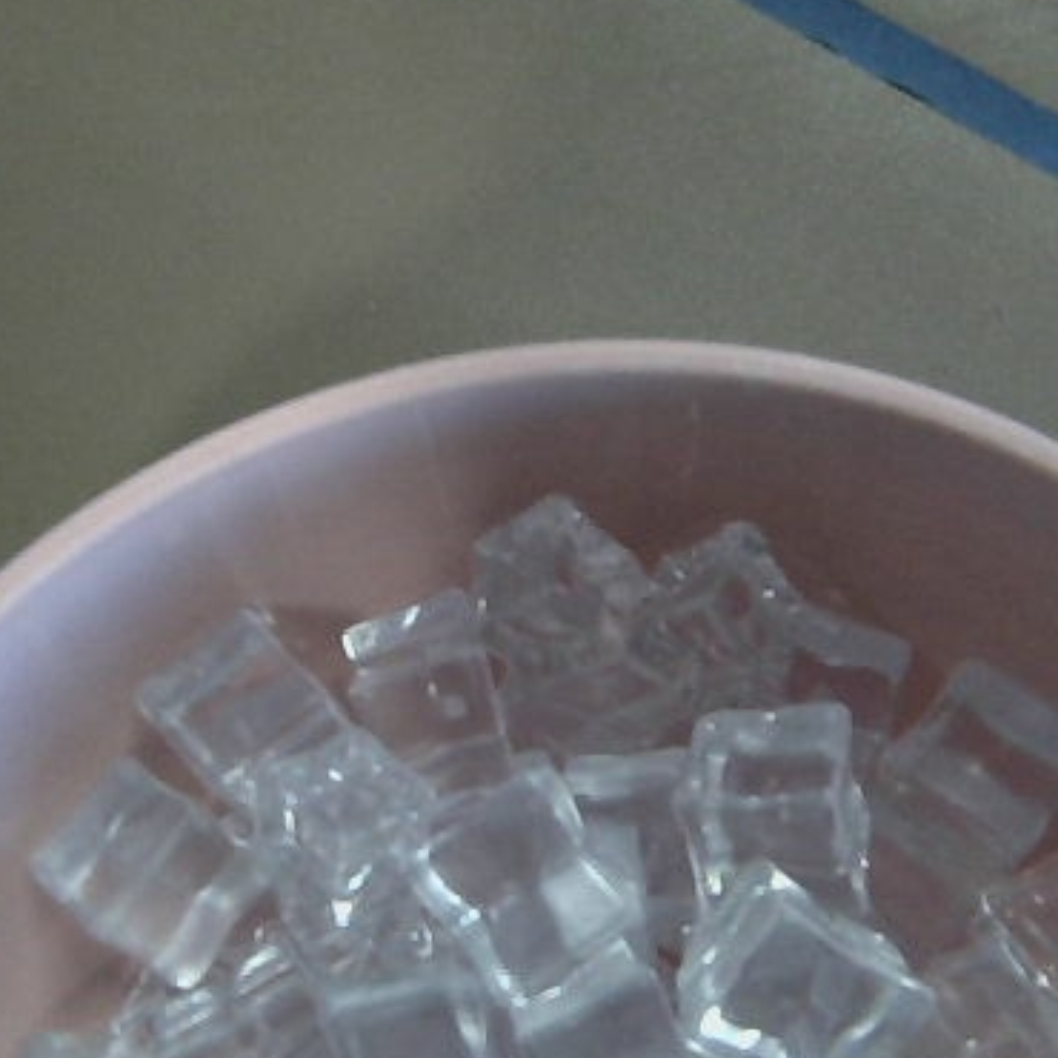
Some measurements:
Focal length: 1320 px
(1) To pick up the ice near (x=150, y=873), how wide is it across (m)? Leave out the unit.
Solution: 0.028
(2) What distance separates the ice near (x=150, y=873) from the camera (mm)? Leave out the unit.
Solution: 190
